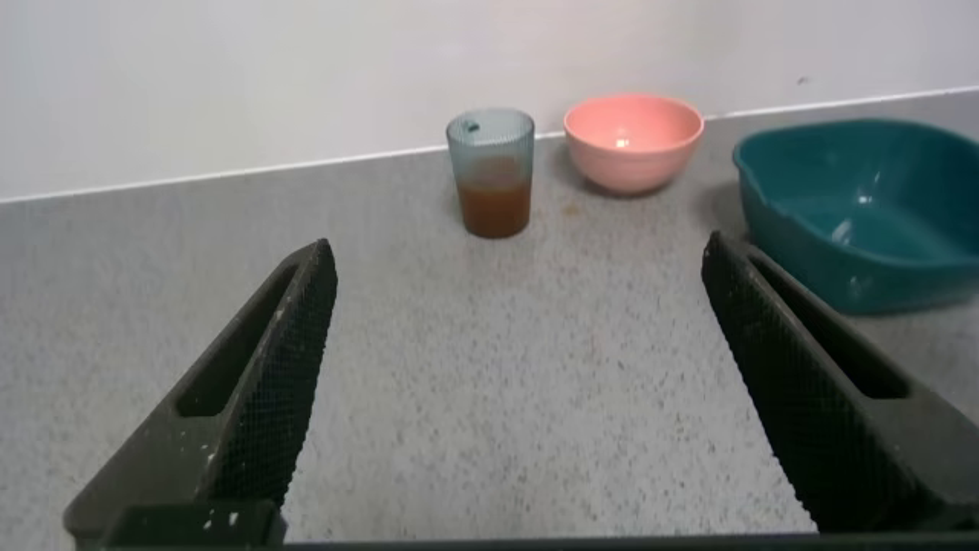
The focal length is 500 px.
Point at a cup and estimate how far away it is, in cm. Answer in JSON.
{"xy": [491, 172], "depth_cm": 45.5}
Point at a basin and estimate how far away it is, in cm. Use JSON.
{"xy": [858, 207], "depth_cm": 49.1}
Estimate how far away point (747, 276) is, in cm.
10.2
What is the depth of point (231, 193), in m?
0.636
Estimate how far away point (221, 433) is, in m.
0.070
